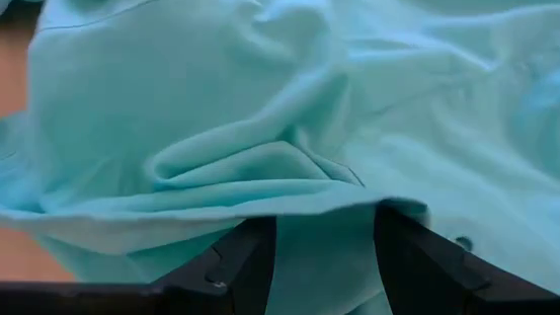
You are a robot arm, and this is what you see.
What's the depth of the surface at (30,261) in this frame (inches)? The surface at (30,261) is at a depth of 5.8 inches.
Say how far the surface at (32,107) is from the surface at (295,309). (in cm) The direct distance between the surface at (32,107) and the surface at (295,309) works out to 13.1 centimetres.
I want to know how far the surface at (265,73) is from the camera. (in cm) The camera is separated from the surface at (265,73) by 14.8 centimetres.
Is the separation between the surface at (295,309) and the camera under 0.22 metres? Yes
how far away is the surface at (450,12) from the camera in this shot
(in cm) In this image, the depth of the surface at (450,12) is roughly 19.5 centimetres.
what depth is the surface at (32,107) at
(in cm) In camera coordinates, the surface at (32,107) has a depth of 13.3 centimetres.
